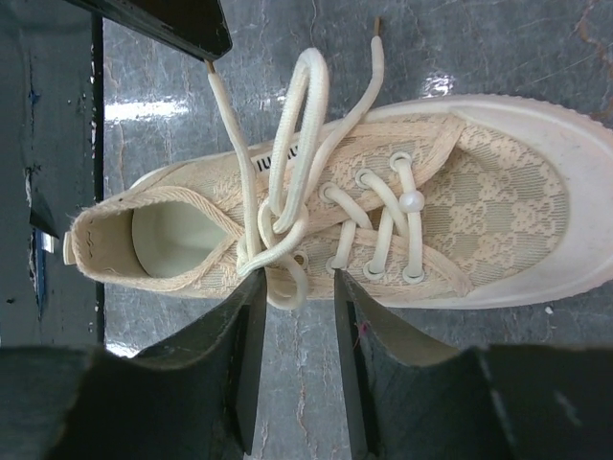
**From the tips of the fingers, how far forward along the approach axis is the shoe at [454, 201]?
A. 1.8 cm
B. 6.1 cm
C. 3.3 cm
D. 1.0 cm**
C

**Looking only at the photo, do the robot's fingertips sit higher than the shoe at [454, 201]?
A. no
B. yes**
A

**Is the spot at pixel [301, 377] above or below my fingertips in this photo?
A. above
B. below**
B

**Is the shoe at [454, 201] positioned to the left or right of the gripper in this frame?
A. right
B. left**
A

